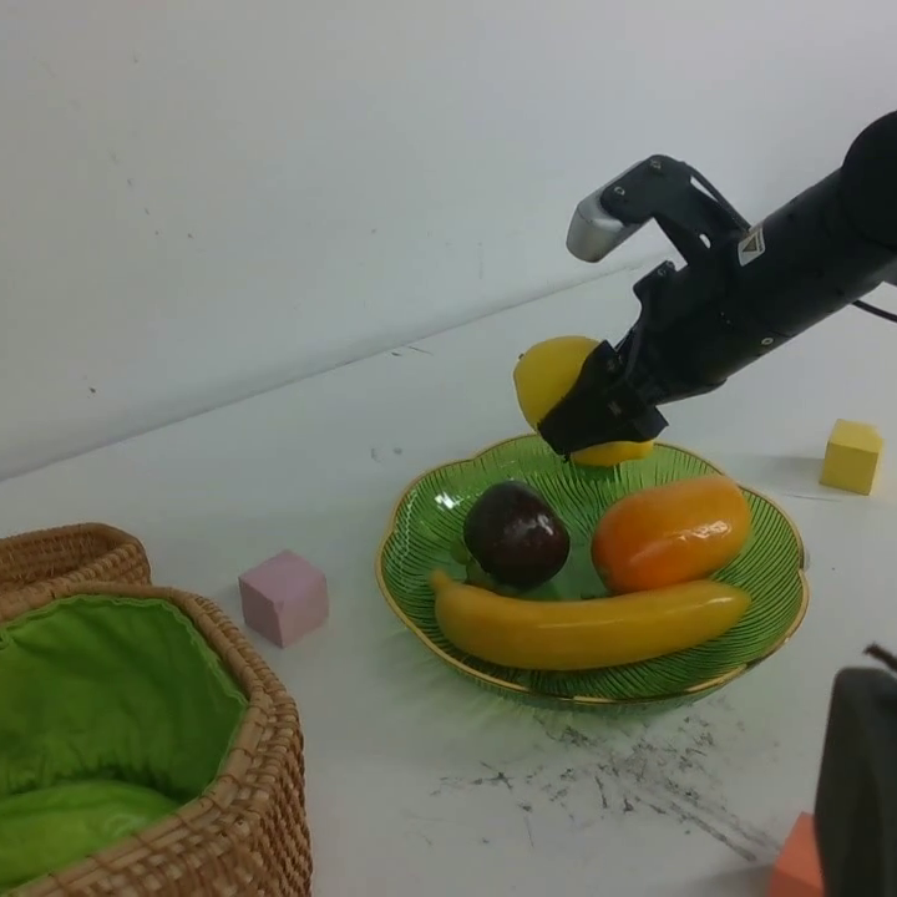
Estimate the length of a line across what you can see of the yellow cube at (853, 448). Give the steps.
Physical size: about 4.7 cm
Endpoints: (844, 488), (860, 423)
Size in pixels = sqrt((860 - 844)^2 + (488 - 423)^2) = 67 px
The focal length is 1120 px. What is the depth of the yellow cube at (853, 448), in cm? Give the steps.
Distance from the camera = focal length * physical size / size in pixels = 1120 * 4.7 / 67 = 78.6 cm
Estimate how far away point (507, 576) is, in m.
0.638
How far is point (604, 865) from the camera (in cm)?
52.8
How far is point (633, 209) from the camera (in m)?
0.570
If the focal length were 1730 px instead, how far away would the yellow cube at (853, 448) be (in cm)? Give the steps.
Distance from the camera = focal length * physical size / size in pixels = 1730 * 4.7 / 67 = 121.4 cm
